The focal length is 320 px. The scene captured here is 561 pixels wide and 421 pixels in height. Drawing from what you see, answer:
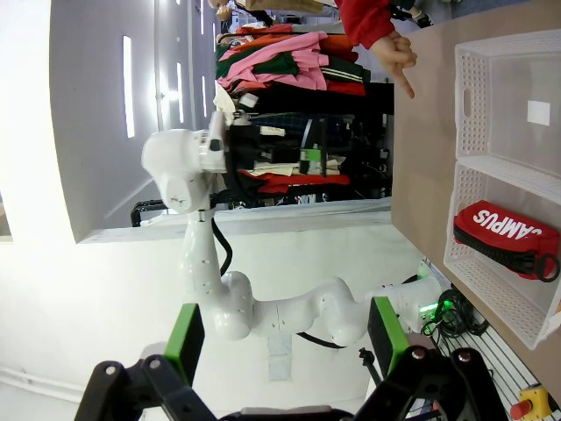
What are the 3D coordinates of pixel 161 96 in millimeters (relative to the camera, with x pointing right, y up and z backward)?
(-1514, 1497, -3644)

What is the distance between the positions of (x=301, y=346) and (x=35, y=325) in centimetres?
208.5

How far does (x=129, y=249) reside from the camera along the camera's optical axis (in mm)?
1725

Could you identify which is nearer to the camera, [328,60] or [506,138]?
[506,138]

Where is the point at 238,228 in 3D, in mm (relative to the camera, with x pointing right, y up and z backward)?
(-262, -81, -1948)

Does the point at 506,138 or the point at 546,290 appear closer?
the point at 546,290

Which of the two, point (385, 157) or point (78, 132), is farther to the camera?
point (385, 157)

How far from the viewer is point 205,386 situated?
197.5 cm

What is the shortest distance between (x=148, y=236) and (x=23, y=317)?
4.762ft

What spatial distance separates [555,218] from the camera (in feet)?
1.145

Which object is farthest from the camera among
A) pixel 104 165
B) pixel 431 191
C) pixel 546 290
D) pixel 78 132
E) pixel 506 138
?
pixel 104 165

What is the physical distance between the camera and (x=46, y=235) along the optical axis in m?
1.652

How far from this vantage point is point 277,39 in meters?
1.570

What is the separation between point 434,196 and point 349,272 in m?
1.434

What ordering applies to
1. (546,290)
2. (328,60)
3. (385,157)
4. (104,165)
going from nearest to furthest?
(546,290), (328,60), (104,165), (385,157)

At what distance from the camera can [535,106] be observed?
36.1cm

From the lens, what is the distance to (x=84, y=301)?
1820 millimetres

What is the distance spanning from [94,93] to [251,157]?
2.094m

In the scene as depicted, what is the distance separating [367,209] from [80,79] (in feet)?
7.475

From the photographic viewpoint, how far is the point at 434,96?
666 mm

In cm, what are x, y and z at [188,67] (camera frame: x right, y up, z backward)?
(-158.2, 253.5, -488.8)

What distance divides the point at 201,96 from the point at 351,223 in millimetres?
4658

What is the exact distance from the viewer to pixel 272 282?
6.549 feet
